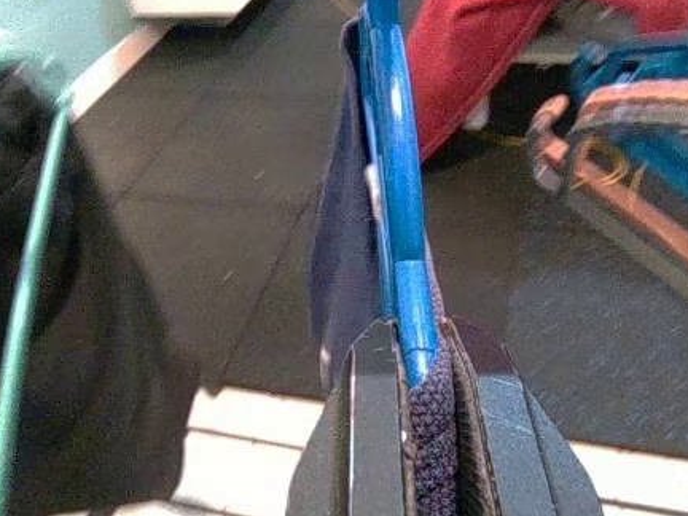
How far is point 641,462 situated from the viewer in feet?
2.919

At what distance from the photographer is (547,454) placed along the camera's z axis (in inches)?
3.02

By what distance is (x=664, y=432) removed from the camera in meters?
0.908

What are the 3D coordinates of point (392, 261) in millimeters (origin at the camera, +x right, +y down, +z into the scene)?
(8, 1, 107)

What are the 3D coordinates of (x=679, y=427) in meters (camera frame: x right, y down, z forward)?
(0.481, 0.243, 0.907)

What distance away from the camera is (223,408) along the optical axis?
108.0 centimetres

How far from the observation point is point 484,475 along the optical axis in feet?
0.239

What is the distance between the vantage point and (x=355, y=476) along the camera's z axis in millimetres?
71

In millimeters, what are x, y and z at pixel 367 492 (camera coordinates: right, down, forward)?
(3, 25, 69)

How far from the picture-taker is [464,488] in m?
0.076

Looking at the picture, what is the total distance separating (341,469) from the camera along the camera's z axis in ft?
0.239

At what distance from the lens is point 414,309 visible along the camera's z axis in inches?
3.84
